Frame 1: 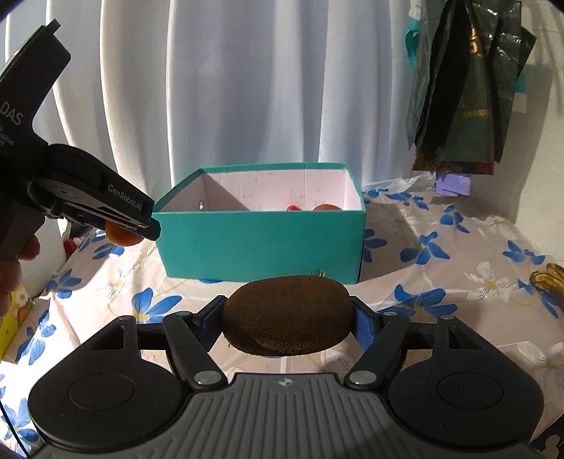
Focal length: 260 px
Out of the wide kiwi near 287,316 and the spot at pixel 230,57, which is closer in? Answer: wide kiwi near 287,316
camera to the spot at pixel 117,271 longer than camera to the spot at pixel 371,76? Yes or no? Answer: No
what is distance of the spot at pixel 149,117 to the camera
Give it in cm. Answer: 46.5
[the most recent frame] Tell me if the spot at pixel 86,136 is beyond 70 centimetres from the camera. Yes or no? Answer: No
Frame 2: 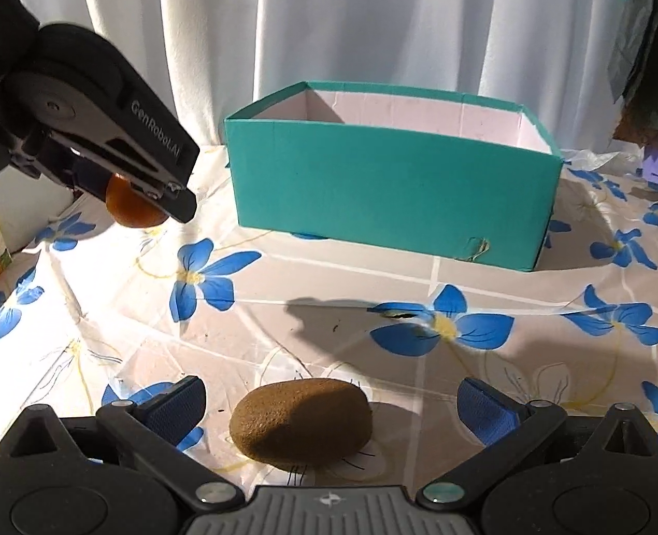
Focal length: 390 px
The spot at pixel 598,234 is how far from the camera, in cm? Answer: 36.2
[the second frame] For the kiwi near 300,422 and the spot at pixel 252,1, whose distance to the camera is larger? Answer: spot at pixel 252,1
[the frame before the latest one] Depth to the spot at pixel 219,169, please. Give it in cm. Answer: 48.7
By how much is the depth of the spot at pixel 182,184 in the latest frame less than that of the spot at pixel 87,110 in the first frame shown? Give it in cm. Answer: 29.5
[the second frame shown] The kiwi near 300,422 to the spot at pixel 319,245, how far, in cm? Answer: 20.7
